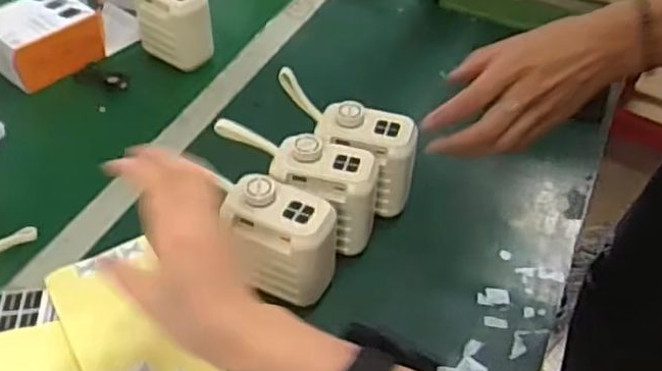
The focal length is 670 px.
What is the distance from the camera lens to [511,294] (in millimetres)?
585

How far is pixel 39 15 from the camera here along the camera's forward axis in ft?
2.579

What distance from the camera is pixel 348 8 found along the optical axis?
0.915m

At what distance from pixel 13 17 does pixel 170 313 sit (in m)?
0.539

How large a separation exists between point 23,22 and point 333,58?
0.371m

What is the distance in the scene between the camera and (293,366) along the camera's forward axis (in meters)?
0.410

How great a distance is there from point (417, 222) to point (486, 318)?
0.110m

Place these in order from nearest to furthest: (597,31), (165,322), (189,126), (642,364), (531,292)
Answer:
1. (165,322)
2. (597,31)
3. (531,292)
4. (189,126)
5. (642,364)

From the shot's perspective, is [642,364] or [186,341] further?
[642,364]

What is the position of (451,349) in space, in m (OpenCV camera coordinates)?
(0.096, 0.131, 0.545)

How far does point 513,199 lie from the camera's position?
66.5 cm

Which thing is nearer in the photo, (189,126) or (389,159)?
(389,159)

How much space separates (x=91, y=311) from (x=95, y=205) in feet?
0.409

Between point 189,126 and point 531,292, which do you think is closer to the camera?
point 531,292

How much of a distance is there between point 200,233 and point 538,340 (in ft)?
0.952

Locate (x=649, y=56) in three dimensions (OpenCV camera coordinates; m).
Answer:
(0.250, -0.102, 0.549)

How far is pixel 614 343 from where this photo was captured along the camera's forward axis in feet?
3.406

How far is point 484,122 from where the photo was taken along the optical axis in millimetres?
544

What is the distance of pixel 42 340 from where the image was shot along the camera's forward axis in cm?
52.0

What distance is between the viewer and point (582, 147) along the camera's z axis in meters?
0.721

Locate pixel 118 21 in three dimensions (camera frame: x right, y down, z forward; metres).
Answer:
(-0.289, -0.223, 0.901)

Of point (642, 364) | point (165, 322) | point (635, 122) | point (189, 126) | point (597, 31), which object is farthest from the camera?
point (635, 122)

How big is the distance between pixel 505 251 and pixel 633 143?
3.770ft
